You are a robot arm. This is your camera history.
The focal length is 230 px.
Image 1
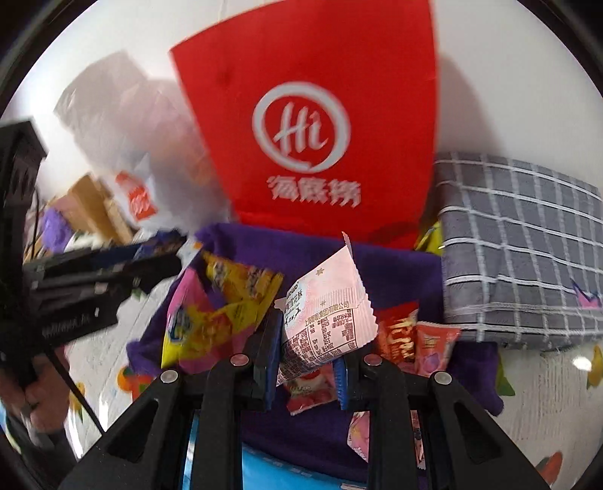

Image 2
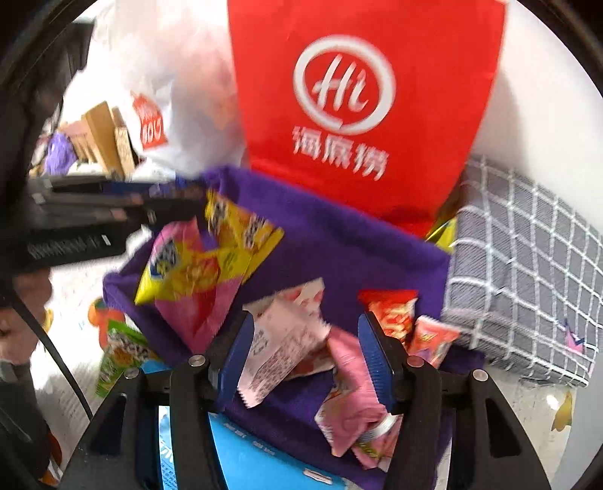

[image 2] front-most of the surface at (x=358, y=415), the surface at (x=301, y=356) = the surface at (x=358, y=415)
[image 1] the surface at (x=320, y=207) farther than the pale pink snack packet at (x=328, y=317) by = 0.16 metres
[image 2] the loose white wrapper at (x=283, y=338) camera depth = 0.15 metres
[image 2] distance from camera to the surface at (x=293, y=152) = 0.22 metres
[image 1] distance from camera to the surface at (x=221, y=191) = 0.30 metres
